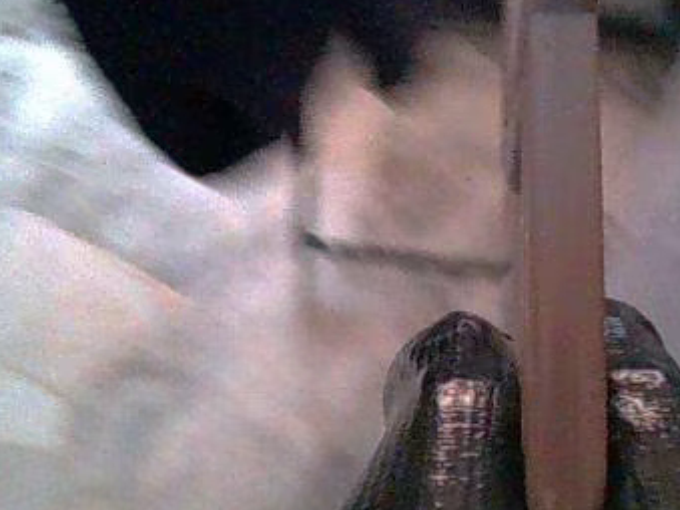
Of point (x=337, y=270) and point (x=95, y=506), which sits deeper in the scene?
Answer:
point (x=337, y=270)
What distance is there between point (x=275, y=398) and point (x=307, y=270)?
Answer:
21.8 centimetres
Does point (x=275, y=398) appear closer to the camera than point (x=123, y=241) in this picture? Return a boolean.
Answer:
true
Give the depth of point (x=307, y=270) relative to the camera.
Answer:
113.3 centimetres
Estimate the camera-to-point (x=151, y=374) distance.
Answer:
101.2 centimetres
